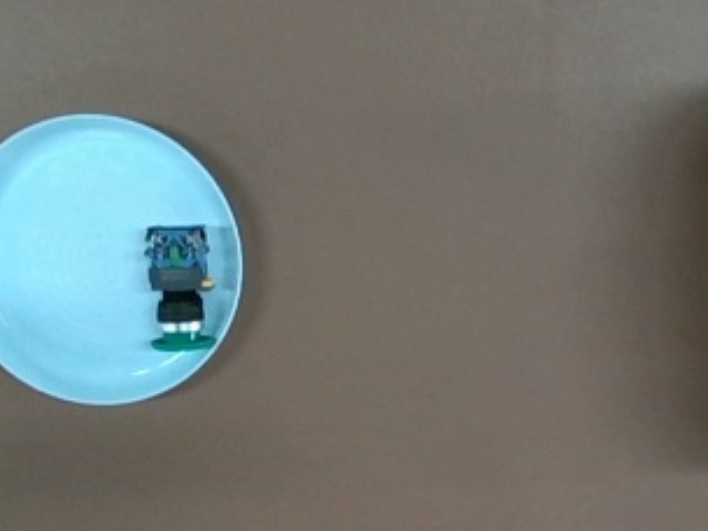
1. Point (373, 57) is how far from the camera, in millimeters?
567
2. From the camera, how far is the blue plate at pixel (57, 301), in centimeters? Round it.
59
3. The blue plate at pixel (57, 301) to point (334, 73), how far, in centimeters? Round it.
23
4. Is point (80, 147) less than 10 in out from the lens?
No.
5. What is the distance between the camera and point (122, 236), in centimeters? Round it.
58
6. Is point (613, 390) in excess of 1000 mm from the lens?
No.
